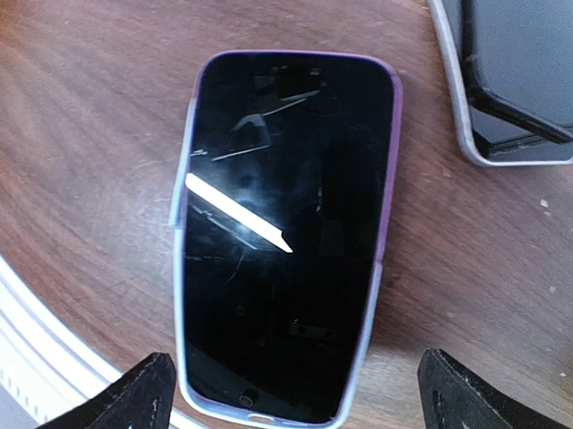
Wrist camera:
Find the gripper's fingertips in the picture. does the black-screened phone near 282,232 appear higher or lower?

higher

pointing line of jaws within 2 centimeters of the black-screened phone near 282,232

no

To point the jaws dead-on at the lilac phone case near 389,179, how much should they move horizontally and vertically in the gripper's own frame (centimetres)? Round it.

3 centimeters to the right, 6 centimeters up

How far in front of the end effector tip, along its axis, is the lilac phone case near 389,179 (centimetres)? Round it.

roughly 3 centimeters

